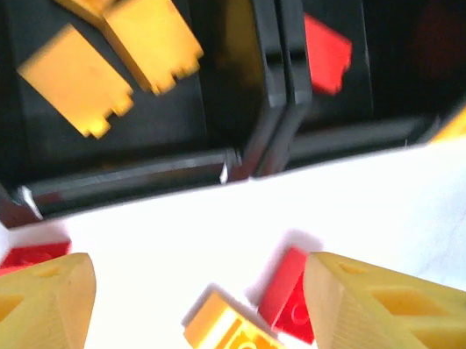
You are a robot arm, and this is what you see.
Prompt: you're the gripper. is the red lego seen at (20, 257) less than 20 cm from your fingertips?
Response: Yes.

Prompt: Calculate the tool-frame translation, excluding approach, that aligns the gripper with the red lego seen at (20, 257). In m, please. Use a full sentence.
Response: In gripper coordinates, pointing the fingers straight at the red lego seen at (20, 257) calls for a shift of 0.088 m to the left and 0.053 m down.

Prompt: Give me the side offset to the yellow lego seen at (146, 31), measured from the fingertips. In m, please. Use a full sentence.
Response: Measured left/right from the fingertips, the yellow lego seen at (146, 31) sits 0.024 m to the left.

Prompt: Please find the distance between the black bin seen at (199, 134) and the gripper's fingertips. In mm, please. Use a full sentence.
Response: The black bin seen at (199, 134) is located 117 mm from the end effector's fingertips.

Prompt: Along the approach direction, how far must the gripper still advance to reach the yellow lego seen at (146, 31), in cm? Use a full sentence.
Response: Measured along the approach axis, the fingertips are short of the yellow lego seen at (146, 31) by 10.1 cm.

